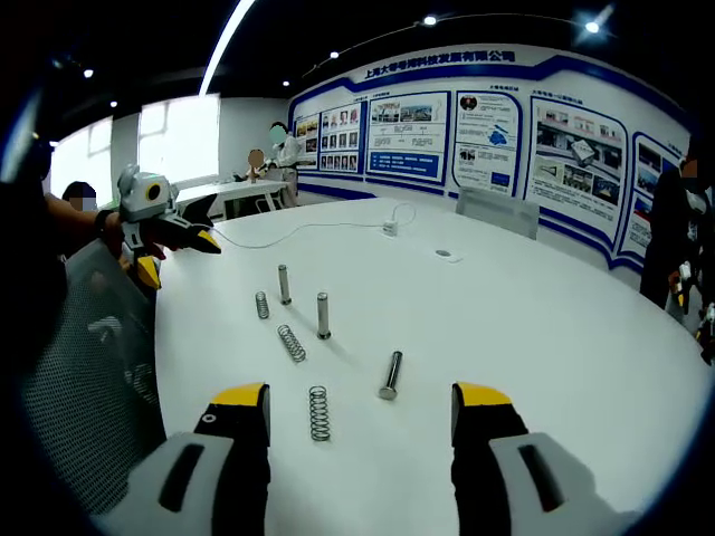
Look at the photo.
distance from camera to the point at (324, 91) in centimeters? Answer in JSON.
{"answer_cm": 299.8}
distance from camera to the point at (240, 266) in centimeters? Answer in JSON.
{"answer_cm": 43.4}
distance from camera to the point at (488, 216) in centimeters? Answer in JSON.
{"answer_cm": 100.7}
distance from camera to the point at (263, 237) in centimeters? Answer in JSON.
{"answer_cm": 59.7}
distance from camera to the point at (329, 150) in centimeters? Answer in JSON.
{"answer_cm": 338.8}
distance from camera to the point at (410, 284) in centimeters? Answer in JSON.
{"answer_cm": 40.5}
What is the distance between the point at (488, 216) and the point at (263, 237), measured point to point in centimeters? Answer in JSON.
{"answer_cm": 99.6}
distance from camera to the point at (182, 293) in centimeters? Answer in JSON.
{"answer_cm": 33.0}
